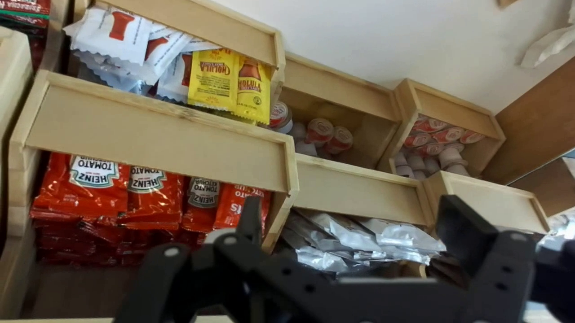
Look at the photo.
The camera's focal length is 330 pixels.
[INFO] nearer to lens (the surface at (485, 89) / the off-white counter located at (359, 36)): The off-white counter located at (359, 36)
[INFO] distance from camera to the surface at (528, 40): 34.7 centimeters
[INFO] the surface at (485, 89) to the off-white counter located at (359, 36) dist: 19.3 centimeters
[INFO] the surface at (275, 297) or the surface at (93, 102) nearer camera: The surface at (275, 297)
